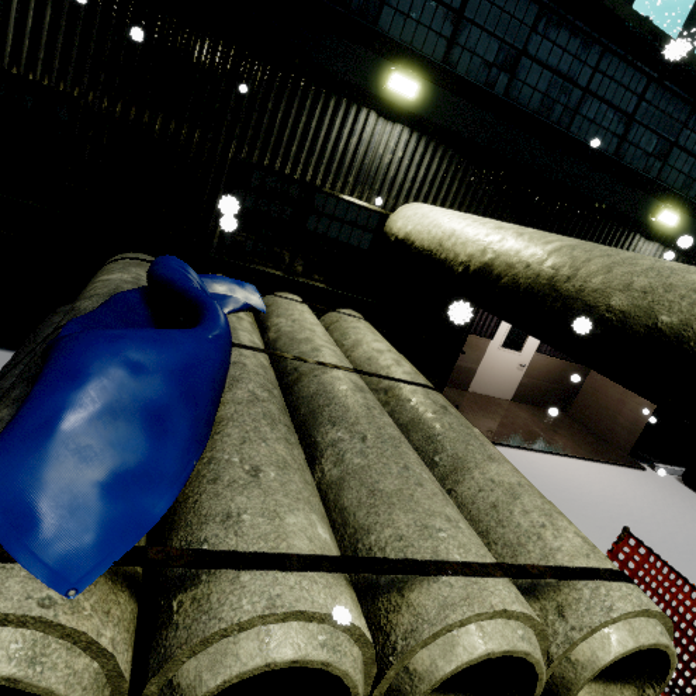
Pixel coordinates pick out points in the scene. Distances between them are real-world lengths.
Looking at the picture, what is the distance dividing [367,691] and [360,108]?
21.9 ft

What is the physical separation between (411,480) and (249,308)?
290 cm

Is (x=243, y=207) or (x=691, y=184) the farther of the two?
(x=691, y=184)

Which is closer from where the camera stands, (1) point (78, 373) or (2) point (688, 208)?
(1) point (78, 373)

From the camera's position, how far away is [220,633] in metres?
1.80

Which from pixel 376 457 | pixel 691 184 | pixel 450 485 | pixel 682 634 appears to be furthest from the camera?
pixel 691 184

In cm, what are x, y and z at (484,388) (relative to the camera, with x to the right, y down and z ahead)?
(357, 104, 1215)

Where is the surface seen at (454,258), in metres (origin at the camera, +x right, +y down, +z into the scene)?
(1.28, -1.10, 5.44)

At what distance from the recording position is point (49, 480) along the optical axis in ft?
5.94

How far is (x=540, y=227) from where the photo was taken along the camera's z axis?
8.27 meters

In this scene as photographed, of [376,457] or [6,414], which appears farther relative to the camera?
[376,457]

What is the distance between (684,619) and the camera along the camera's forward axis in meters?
4.61

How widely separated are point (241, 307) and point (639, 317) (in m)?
3.75

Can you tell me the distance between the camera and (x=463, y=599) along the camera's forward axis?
92.4 inches

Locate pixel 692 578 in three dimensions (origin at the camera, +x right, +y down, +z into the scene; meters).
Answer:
(5.24, 3.49, 7.32)

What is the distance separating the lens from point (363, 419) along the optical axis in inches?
150

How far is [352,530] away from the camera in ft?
9.51

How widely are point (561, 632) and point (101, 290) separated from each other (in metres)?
4.69

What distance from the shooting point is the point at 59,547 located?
1.68m

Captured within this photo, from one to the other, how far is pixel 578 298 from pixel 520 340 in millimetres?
8552

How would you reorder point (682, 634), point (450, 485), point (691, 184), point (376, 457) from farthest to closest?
point (691, 184)
point (682, 634)
point (450, 485)
point (376, 457)

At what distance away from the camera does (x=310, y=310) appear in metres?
6.84

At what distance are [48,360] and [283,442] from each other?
1.47 m
